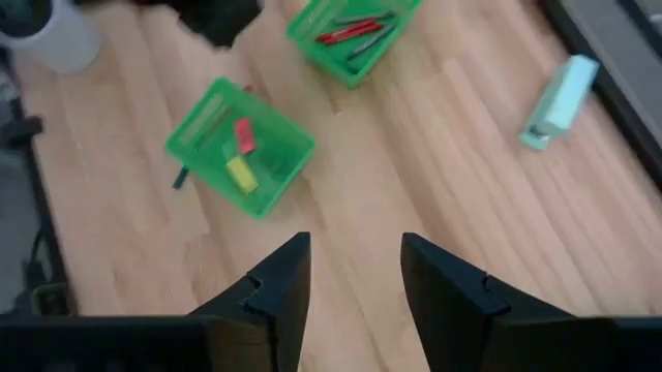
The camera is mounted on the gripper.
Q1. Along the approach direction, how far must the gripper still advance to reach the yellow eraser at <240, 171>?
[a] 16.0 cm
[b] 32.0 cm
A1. b

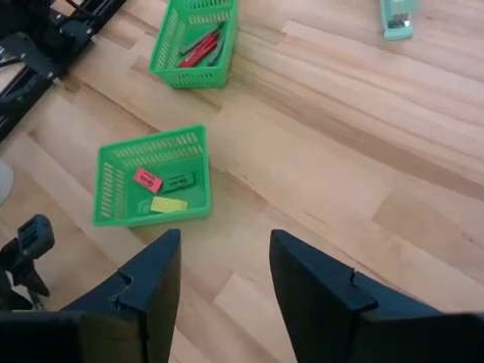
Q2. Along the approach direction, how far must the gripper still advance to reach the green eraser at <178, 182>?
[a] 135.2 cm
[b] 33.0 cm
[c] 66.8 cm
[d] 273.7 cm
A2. b

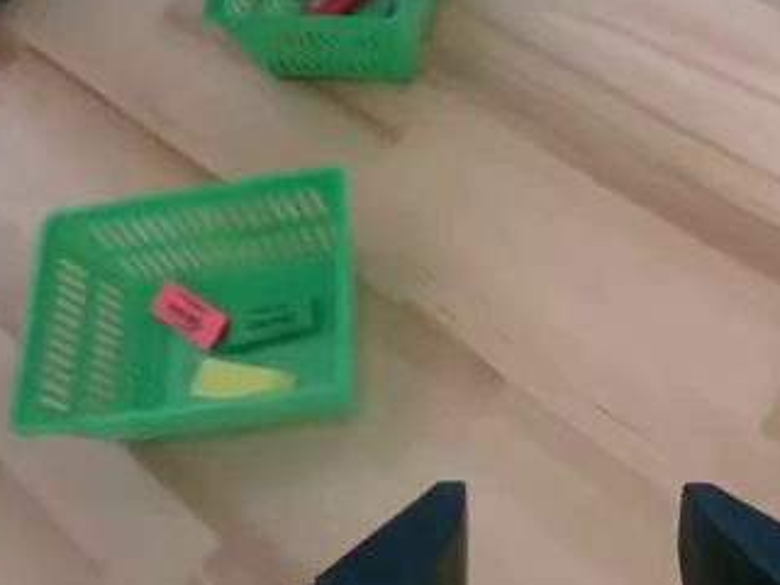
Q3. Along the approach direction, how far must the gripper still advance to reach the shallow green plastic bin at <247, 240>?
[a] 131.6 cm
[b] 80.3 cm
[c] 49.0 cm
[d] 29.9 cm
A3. d

